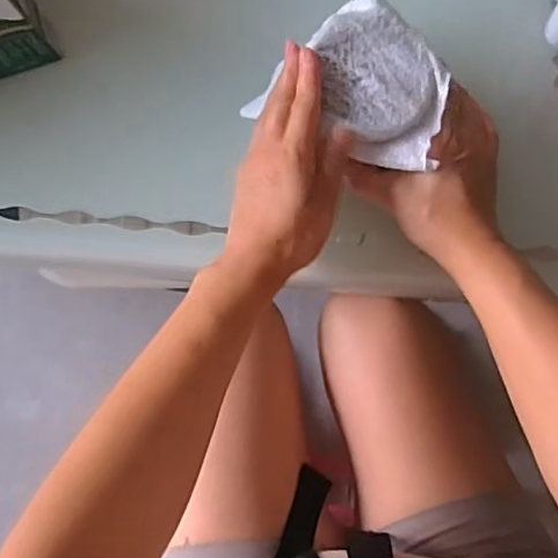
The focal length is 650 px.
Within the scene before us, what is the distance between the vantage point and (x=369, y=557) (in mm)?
446

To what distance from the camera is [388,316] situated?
53.5 cm

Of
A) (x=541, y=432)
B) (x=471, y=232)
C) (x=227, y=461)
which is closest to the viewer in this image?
(x=541, y=432)

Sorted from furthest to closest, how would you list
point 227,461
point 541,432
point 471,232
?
point 227,461 > point 471,232 > point 541,432

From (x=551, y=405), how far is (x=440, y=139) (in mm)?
179

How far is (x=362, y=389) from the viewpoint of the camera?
1.733 feet

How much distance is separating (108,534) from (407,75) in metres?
0.321

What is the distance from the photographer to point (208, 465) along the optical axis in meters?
0.501

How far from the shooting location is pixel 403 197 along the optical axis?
43.1 centimetres

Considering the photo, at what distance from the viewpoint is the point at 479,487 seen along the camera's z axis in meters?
0.481

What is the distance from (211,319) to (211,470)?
16.8cm

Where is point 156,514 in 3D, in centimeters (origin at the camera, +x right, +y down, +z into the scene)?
(-6.2, 12.1, 35.4)

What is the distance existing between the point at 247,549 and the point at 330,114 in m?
0.320

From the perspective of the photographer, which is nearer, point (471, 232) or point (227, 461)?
point (471, 232)

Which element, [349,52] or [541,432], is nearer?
[541,432]

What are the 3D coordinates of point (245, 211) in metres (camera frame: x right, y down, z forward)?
(-0.020, -0.044, 0.415)

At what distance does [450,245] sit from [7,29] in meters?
0.342

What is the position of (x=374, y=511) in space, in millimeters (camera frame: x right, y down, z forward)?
(77, 179, 523)

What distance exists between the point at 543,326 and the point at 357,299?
0.642 feet

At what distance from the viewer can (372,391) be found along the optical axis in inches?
20.59

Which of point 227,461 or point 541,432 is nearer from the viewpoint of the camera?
point 541,432

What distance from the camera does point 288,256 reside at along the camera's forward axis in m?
0.409

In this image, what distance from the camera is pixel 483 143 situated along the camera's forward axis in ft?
1.472
